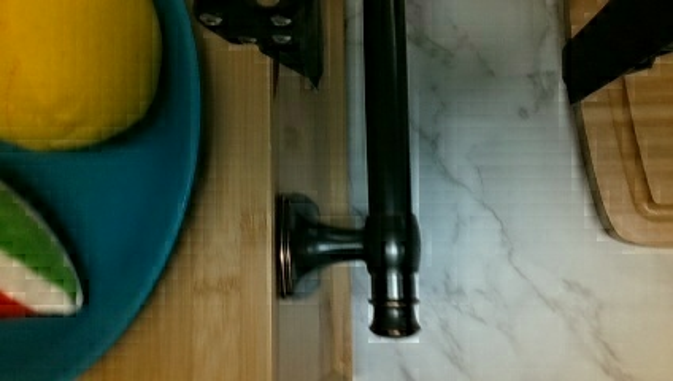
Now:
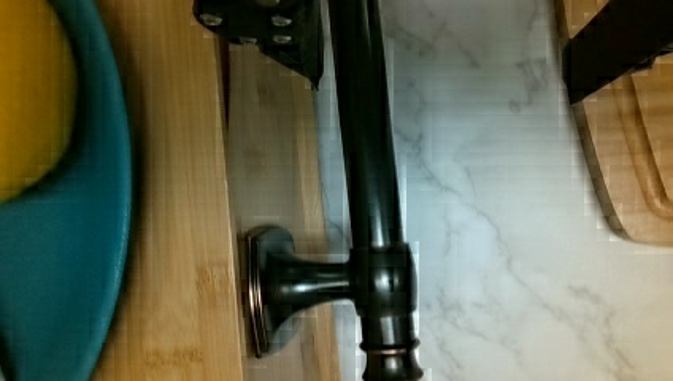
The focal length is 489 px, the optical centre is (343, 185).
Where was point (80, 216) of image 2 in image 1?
[151, 166]
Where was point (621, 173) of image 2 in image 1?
[612, 174]
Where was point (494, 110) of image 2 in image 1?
[505, 117]
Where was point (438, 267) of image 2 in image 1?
[446, 254]
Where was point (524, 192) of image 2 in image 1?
[527, 192]
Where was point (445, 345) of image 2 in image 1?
[447, 324]
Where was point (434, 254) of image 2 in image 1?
[442, 242]
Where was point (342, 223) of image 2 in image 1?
[364, 209]
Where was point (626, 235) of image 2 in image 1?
[615, 234]
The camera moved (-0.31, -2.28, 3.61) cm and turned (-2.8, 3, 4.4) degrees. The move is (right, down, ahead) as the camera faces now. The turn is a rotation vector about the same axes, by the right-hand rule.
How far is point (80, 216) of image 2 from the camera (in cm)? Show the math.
Same point in image 1: (151, 166)
Lens distortion: small
Without the rotation = (151, 166) rotated by (2.8, -3, -4.4) degrees = (118, 158)
Disparity in y = 158 - 216 = -58 px
Pixels from centre = 158 - 185 = -27 px
Depth = (focal length * move down - pixels from centre * move ahead) / disparity = (489 * (-2.28) - (-27) * 3.61) / (-58) = (-1114.92 - (-97.47)) / (-58) = -1017.45 / (-58) = 17.5 cm
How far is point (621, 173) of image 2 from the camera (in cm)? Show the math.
Same point in image 1: (612, 174)
Lens distortion: small
Without the rotation = (612, 174) rotated by (2.8, -3, -4.4) degrees = (578, 131)
Disparity in x = 578 - 621 = -43 px
Pixels from centre = 578 - 343 = 235 px
Depth = (focal length * move right - pixels from centre * move ahead) / disparity = (489 * (-0.31) - 235 * 3.61) / (-43) = (-151.59 - 848.35) / (-43) = -999.94 / (-43) = 23.3 cm
